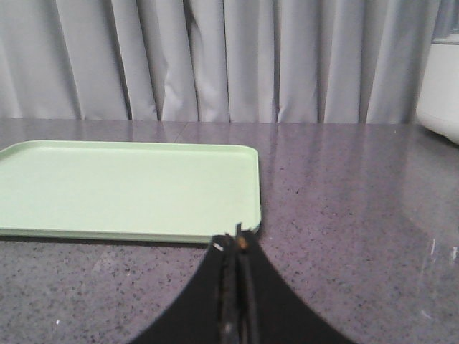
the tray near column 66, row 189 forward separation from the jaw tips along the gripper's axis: 28.2 cm
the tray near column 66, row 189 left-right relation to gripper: Left
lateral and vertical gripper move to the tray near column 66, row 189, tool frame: Left by 19.4 cm; down by 10.4 cm
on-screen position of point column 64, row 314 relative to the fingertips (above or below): Below
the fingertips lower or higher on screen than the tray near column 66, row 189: Lower
